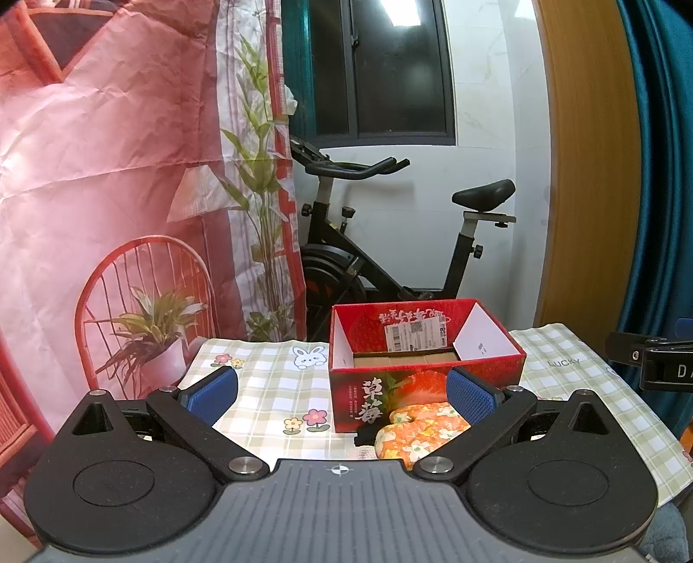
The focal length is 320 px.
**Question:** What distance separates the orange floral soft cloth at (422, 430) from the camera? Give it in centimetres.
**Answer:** 37.6

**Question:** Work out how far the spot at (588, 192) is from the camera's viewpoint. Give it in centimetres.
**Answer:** 66.7

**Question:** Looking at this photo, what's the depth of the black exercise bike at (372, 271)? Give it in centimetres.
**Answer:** 132.1

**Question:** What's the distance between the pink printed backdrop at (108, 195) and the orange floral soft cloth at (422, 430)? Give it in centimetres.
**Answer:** 64.6

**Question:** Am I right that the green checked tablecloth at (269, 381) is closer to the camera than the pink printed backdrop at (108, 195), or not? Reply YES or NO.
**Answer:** NO

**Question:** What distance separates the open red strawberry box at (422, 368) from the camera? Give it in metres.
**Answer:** 0.439

